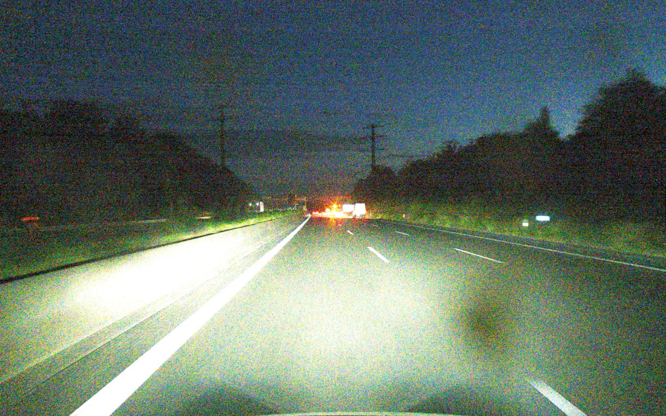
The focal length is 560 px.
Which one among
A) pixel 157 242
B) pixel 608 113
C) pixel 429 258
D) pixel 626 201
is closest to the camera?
pixel 157 242

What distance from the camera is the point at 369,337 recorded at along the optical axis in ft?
22.1

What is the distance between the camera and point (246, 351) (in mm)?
6083

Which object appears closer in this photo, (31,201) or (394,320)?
(394,320)

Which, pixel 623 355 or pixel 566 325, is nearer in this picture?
pixel 623 355

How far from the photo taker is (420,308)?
8680 millimetres

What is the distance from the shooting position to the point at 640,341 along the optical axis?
22.2 feet

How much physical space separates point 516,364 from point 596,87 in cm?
4330

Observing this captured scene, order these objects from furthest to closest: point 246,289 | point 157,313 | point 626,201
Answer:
point 626,201 > point 246,289 > point 157,313

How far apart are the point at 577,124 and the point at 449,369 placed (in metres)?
46.1

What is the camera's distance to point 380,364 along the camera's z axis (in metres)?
5.57

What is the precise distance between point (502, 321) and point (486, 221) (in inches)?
1458

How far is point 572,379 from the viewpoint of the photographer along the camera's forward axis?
5.12 meters

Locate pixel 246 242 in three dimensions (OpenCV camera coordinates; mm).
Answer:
(-3508, 1366, 21457)

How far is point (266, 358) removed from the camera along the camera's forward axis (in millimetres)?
5806

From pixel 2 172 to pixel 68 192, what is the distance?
13206 millimetres

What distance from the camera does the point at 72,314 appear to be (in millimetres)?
6467

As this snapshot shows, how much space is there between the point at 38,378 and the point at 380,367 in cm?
313

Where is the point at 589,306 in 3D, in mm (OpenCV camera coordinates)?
(4048, 1574, 9032)

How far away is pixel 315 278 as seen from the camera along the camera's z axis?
1236 centimetres

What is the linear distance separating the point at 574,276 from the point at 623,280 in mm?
1085

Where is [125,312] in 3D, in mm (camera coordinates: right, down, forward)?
(-2947, 1426, 7760)

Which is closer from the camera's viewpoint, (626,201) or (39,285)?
(39,285)
